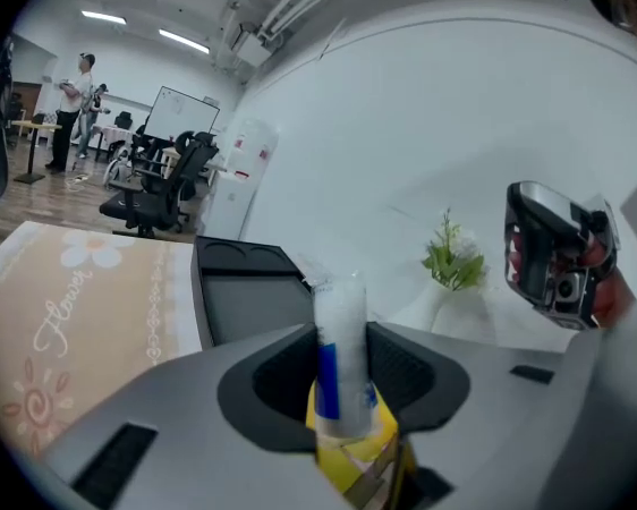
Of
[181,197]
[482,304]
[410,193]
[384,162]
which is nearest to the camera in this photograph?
[482,304]

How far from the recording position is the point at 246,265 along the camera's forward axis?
0.310 meters

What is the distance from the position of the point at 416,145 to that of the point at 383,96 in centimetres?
33.7

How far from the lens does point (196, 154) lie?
1.557 metres

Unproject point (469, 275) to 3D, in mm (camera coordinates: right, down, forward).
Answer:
(269, 43, 240)

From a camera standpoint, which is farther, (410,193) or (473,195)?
(410,193)

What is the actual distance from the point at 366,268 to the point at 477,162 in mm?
467

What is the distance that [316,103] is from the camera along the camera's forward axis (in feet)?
2.850

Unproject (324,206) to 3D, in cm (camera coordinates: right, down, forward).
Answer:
(2.5, -20.8, 71.8)

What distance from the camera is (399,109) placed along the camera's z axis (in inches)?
18.84

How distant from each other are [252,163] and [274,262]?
1174 mm

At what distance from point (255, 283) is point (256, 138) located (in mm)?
1275

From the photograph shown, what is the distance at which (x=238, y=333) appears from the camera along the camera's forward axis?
20.3 centimetres

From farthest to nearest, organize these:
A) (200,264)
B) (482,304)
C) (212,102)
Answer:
(212,102) → (482,304) → (200,264)

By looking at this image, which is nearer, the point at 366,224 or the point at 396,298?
the point at 396,298

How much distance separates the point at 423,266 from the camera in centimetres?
42.1

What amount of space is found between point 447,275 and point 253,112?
9.773 ft

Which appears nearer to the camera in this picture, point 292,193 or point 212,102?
point 292,193

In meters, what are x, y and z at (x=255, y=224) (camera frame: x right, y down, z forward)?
(-0.466, -0.217, 1.222)

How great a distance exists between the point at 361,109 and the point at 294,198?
564 millimetres

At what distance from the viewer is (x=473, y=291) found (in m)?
0.327

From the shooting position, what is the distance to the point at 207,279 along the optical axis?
0.256 m

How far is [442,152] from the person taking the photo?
1.253ft
